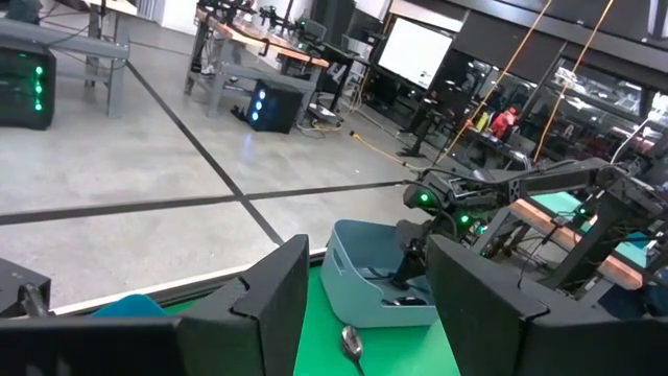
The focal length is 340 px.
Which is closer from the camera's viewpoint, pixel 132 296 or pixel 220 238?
pixel 132 296

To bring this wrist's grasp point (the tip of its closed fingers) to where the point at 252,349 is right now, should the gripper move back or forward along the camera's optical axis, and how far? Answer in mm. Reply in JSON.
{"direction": "back", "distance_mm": 53}

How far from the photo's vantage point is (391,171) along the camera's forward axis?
3871mm

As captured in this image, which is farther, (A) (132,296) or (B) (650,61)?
(B) (650,61)

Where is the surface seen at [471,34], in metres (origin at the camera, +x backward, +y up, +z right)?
(-4.654, 2.167, 1.855)

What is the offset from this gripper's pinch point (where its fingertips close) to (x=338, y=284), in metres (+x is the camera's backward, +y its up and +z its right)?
(-0.477, -0.143, -0.008)

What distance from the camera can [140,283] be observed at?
1.445 m

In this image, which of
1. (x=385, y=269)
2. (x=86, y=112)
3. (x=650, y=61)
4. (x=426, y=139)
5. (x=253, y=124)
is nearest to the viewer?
(x=385, y=269)

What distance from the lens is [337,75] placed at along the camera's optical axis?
444.3 centimetres

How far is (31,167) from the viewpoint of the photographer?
1780 mm

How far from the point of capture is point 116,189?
1890 mm

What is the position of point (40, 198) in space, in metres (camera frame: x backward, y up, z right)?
(-1.623, -0.037, -1.444)

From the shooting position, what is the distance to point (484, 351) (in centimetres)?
7.3

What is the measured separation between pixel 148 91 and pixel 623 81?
200.83 inches

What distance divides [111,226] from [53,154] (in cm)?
72.4

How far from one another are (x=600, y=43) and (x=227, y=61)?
164.79 inches

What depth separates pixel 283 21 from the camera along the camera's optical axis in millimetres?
3500

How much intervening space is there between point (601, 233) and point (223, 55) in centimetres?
325.8

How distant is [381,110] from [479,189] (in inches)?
214.53

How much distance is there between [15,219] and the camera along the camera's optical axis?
1.473 meters

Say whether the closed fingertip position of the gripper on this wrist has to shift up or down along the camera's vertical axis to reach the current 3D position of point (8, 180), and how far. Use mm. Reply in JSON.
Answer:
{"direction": "up", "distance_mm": 74}

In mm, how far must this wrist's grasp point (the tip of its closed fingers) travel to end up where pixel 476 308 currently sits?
41

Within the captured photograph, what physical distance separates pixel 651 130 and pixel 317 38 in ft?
12.437

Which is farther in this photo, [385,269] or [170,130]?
[170,130]

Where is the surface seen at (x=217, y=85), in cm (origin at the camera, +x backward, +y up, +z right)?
(-314.8, 99.2, -112.1)

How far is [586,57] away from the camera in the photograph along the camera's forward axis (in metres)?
3.973

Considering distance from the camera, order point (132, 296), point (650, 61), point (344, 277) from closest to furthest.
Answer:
point (132, 296), point (344, 277), point (650, 61)
